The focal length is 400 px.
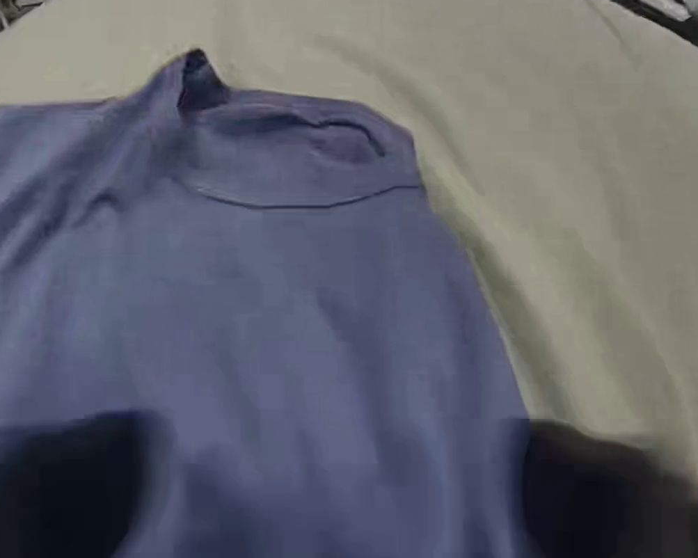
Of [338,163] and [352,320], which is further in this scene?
[338,163]

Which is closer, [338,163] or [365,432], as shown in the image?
[365,432]

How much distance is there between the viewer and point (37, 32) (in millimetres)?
275

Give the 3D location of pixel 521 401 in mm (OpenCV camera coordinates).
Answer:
(64, 46, 134)

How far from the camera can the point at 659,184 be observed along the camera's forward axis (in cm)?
22.1

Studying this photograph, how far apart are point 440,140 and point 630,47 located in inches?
16.96

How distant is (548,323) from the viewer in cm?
15.6

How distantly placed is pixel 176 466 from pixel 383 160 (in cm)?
16.4

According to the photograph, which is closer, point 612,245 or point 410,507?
point 410,507

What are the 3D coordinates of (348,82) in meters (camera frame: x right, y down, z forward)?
(0.000, -0.126, 0.234)

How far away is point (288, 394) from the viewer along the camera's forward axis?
5.20 inches

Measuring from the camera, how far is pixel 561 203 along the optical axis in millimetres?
195

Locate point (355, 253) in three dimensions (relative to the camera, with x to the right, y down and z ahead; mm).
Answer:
(3, -11, 165)

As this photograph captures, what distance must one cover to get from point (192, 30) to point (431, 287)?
28.2 cm

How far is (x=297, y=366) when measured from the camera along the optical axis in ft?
0.452

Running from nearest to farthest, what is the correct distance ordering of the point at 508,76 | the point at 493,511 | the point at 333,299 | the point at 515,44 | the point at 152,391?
the point at 493,511 < the point at 152,391 < the point at 333,299 < the point at 508,76 < the point at 515,44

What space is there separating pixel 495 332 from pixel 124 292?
0.149 meters

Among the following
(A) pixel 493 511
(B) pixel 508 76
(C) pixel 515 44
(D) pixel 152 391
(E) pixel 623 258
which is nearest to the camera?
(A) pixel 493 511

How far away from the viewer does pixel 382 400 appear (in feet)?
0.437

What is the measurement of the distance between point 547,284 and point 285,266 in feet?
0.380

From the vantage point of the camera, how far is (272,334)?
0.143 meters

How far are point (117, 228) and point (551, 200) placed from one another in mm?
220

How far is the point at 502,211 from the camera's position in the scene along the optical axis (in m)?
0.186
